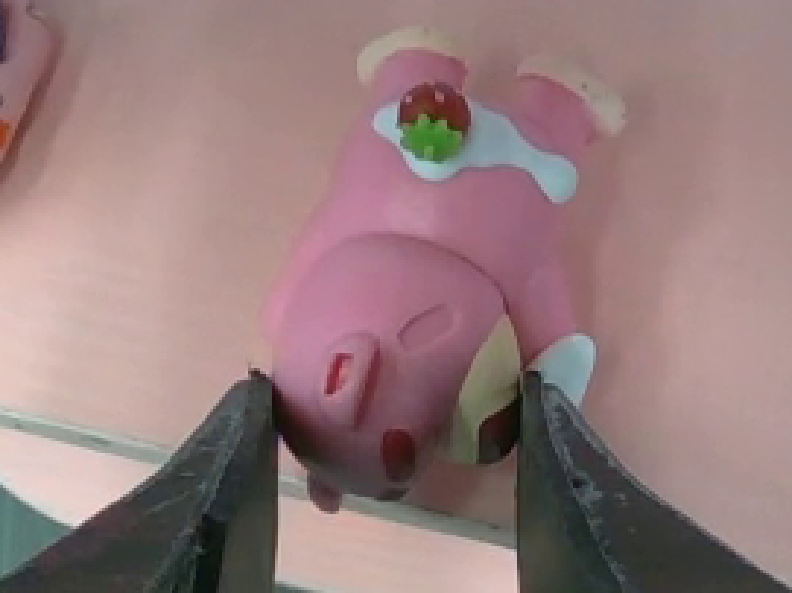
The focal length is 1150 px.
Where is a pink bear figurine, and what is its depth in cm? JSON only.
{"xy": [413, 308], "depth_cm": 14.3}
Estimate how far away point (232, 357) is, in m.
0.17
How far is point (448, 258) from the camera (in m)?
0.15
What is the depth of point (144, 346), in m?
0.18
